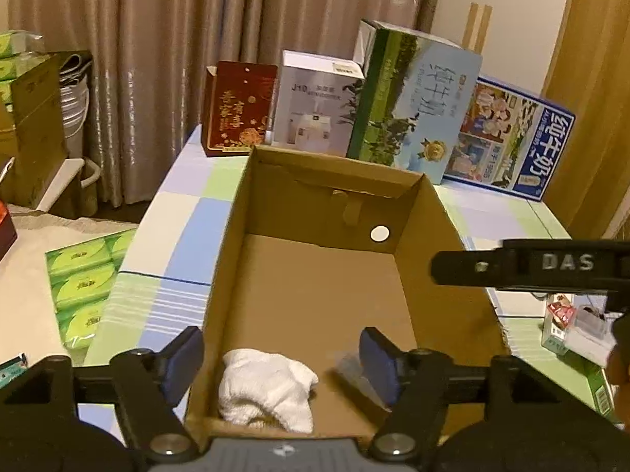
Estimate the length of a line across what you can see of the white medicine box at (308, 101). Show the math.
Actual size ≈ 13.7 cm
Opposite edges: (276, 97), (356, 109)
Size in pixels = √((356 − 276)² + (109 − 97)²) = 81 px
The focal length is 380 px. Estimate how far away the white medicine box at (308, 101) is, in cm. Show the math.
Distance from the camera = focal length × actual size / size in pixels = 380 × 13.7 / 81 = 64.3 cm
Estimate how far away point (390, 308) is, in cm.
44.0
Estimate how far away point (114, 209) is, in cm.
173.9
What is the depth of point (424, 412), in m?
0.07
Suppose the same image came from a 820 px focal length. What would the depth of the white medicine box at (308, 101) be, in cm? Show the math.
Distance from the camera = focal length × actual size / size in pixels = 820 × 13.7 / 81 = 138.7 cm
